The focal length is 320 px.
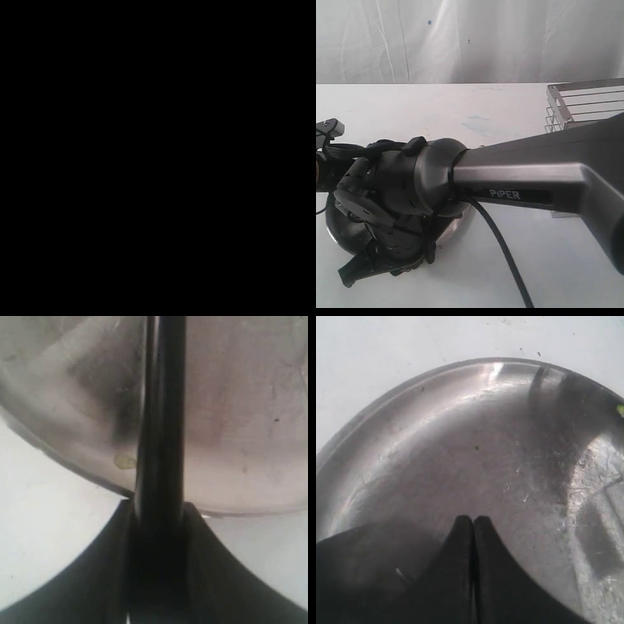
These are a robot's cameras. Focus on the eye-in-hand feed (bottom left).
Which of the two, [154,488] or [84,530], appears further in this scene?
[84,530]

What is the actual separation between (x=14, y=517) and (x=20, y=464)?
2.4 centimetres

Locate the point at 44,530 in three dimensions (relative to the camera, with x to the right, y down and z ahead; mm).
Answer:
(-48, 26, 142)

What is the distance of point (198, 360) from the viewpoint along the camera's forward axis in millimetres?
125

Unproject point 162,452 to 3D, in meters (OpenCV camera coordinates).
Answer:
(0.002, -0.005, 0.098)

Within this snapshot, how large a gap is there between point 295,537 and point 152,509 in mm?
93

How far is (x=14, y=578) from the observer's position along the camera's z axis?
14.5 cm

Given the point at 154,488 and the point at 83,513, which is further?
the point at 83,513

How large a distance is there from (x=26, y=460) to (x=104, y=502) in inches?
1.46

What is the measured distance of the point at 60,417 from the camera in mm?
122

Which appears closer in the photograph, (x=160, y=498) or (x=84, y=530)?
(x=160, y=498)

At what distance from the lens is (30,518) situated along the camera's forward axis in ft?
0.460

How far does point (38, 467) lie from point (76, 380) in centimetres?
4.1

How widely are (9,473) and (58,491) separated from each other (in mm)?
21

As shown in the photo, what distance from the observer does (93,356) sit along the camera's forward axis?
119 mm

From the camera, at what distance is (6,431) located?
13.1cm

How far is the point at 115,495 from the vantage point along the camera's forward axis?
141 millimetres

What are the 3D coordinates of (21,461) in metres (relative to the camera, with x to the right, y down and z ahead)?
(-0.055, -0.003, 0.134)

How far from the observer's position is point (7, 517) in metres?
0.139

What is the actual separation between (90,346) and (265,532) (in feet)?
0.375

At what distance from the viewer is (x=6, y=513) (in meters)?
0.139
